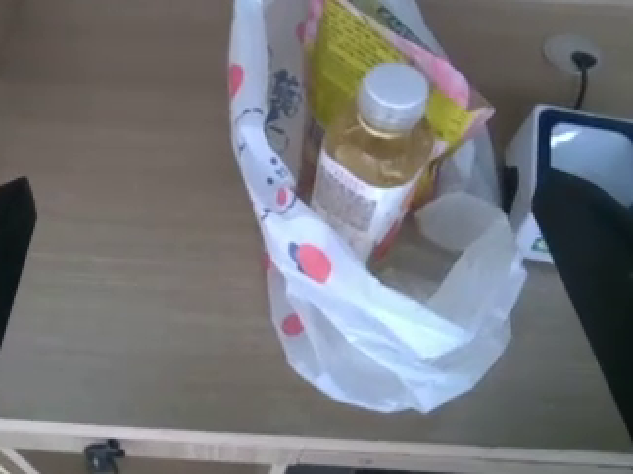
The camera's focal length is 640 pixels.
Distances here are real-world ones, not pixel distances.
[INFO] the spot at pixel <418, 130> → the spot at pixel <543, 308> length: 7.8 inches
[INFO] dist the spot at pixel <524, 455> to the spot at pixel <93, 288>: 12.7 inches
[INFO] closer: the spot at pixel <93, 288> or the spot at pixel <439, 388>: The spot at pixel <439, 388>
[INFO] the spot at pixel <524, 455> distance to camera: 18.1 inches
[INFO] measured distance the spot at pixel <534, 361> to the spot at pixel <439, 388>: 4.6 inches
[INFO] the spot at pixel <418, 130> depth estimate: 16.0 inches
